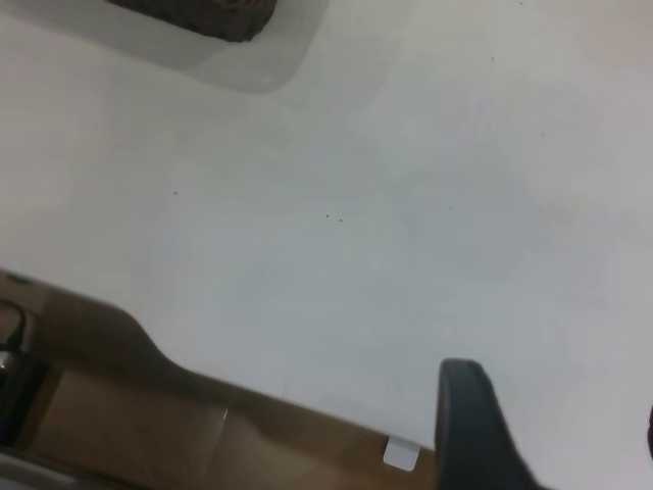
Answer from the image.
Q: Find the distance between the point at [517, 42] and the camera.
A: 48.1 centimeters
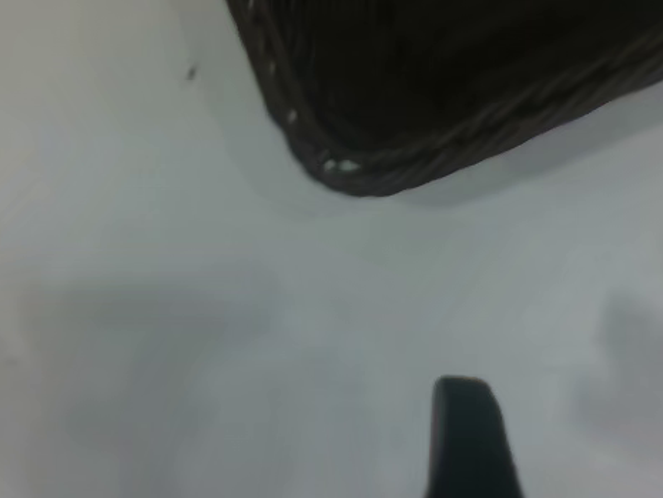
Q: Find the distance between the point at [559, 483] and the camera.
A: 36.6 centimeters
